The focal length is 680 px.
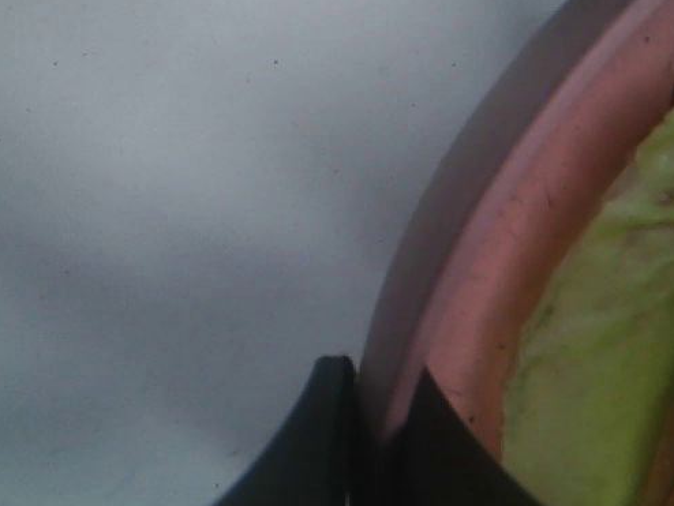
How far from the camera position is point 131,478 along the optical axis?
26.0 centimetres

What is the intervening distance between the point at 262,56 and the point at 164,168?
4.8 cm

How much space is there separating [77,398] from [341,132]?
129 millimetres

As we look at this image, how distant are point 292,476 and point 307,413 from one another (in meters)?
0.015

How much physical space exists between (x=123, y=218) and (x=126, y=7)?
65 millimetres

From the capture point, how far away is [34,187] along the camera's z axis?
0.210 m

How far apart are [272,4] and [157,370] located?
5.18 inches

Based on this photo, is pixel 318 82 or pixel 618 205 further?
pixel 318 82

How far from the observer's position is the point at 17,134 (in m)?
0.203

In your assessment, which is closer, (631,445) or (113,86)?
(631,445)

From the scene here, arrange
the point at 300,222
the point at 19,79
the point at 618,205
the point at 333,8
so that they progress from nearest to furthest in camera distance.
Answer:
the point at 618,205
the point at 19,79
the point at 333,8
the point at 300,222

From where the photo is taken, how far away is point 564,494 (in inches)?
4.45

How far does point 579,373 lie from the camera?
0.107 m

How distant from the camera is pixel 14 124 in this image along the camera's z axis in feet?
0.662

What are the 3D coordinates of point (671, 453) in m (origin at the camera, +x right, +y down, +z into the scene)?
(0.054, 0.033, 0.111)

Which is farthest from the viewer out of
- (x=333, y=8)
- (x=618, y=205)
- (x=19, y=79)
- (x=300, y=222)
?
(x=300, y=222)

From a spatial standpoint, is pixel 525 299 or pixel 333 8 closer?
pixel 525 299

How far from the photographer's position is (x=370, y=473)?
0.096 m

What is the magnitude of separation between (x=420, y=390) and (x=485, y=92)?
0.577ft

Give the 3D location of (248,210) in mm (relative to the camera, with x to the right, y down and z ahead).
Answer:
(-30, -15, 237)

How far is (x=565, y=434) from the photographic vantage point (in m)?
0.110

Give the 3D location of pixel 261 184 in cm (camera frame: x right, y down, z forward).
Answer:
(-2.6, -2.4, 23.5)

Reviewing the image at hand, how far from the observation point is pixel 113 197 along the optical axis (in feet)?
0.718
